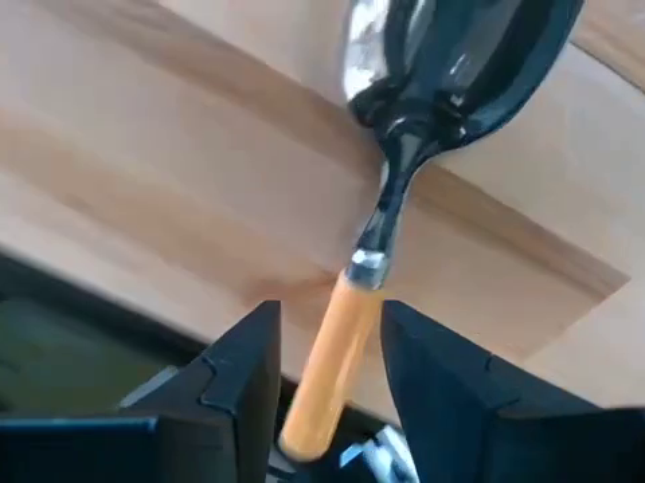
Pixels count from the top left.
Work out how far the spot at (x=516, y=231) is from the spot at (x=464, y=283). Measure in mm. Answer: 25 millimetres
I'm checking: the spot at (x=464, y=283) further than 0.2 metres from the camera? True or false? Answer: False
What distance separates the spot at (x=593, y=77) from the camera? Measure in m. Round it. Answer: 0.11 metres
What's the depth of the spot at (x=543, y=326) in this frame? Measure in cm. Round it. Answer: 16 centimetres
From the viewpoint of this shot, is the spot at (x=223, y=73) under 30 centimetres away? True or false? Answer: True
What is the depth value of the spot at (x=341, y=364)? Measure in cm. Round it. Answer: 13 centimetres
